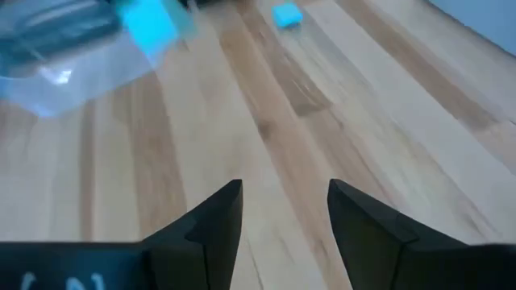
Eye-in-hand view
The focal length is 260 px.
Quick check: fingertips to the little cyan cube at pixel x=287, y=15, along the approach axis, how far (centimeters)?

The little cyan cube at pixel x=287, y=15: 26.9 cm.

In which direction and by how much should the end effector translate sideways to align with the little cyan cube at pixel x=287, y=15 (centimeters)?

About 2.1 cm right, I think.

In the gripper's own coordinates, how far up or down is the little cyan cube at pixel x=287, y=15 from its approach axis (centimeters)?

It's 9.4 cm up.

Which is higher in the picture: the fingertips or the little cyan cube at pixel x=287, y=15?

In the picture, the little cyan cube at pixel x=287, y=15 appears higher than the fingertips.

